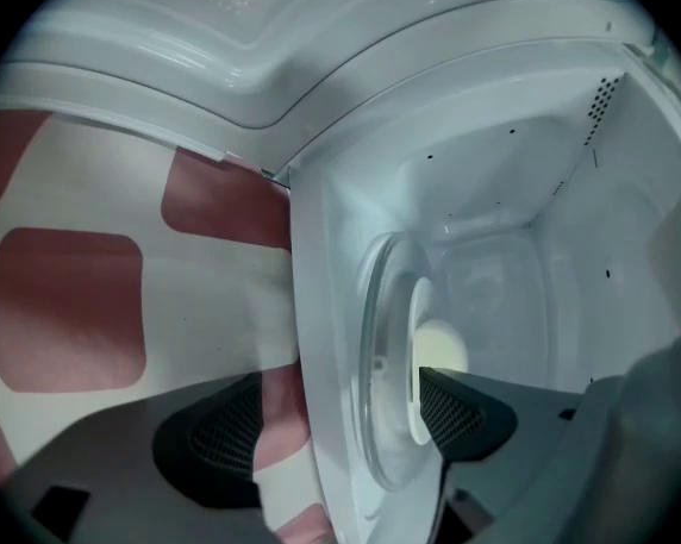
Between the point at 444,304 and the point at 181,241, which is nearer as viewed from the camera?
the point at 181,241

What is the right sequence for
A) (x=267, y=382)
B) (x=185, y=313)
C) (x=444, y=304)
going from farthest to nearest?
(x=444, y=304)
(x=267, y=382)
(x=185, y=313)

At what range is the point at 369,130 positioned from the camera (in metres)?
0.076

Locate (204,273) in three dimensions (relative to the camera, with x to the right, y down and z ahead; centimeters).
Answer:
(-6.8, 0.0, 7.8)

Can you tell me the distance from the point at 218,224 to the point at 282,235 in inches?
1.66

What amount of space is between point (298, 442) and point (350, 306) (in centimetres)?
10.1

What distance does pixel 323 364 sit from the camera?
0.261 ft

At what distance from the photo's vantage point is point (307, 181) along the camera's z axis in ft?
0.314

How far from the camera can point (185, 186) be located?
0.074 meters

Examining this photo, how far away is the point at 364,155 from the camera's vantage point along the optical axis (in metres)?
0.091

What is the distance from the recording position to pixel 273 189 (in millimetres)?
119

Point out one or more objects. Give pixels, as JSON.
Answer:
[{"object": "glass turntable", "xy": [376, 330]}, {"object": "white plate", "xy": [420, 426]}]

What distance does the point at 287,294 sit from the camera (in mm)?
112

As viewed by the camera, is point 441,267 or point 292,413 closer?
point 292,413

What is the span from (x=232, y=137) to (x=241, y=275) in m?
0.074

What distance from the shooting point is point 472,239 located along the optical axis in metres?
0.229

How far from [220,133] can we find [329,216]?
7.2 centimetres

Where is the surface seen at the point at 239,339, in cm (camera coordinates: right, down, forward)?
(-5.3, 3.5, 8.4)
